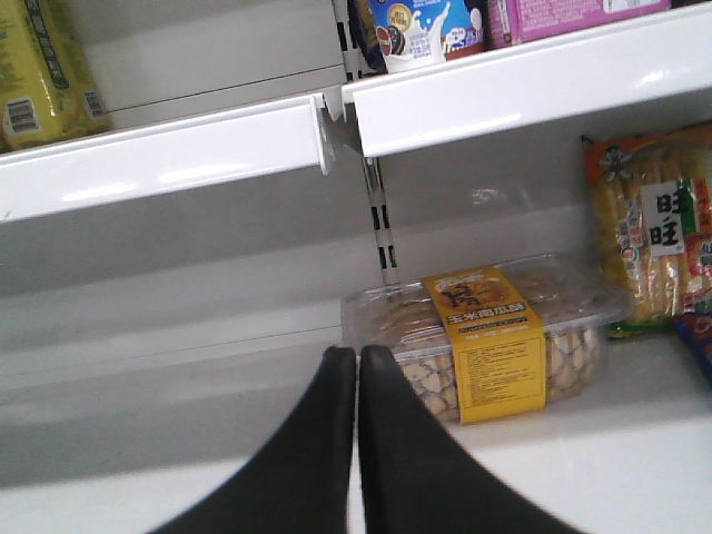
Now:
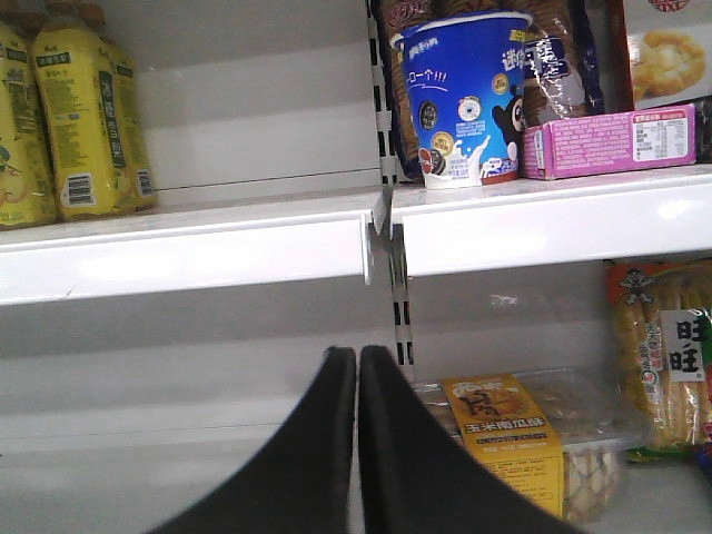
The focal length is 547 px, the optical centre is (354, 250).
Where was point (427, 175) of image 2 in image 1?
[387, 57]
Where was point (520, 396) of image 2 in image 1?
[501, 284]
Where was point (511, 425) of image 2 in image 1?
[492, 312]
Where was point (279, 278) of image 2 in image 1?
[231, 177]
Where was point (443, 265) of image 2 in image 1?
[401, 142]
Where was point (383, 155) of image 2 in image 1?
[345, 49]
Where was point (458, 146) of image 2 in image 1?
[417, 18]
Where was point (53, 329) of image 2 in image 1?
[28, 268]
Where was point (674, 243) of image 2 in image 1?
[646, 92]
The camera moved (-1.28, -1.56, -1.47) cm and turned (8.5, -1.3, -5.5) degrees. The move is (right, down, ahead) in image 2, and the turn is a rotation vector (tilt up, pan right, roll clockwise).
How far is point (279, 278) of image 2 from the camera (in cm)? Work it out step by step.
In image 1: (231, 177)
Lens distortion: small
Without the rotation = (231, 177) rotated by (-8.5, 1.3, 5.5) degrees = (249, 248)
Parallax in x = 249 - 279 = -30 px
Pixels from centre = 249 - 354 = -105 px
Depth = (focal length · move right - pixels from centre · move ahead) / parallax = (547 · (-1.28) - (-105) · (-1.47)) / (-30) = (-700.16 - 154.35) / (-30) = -854.51 / (-30) = 28.5 cm
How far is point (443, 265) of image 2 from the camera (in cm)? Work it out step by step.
In image 1: (401, 142)
Lens distortion: small
Without the rotation = (401, 142) rotated by (-8.5, 1.3, 5.5) degrees = (419, 230)
Parallax in y = 230 - 265 = -35 px
Pixels from centre = 230 - 250 = -20 px
Depth = (focal length · move down - pixels from centre · move ahead) / parallax = (547 · (-1.56) - (-20) · (-1.47)) / (-35) = (-853.32 - 29.4) / (-35) = -882.72 / (-35) = 25.2 cm
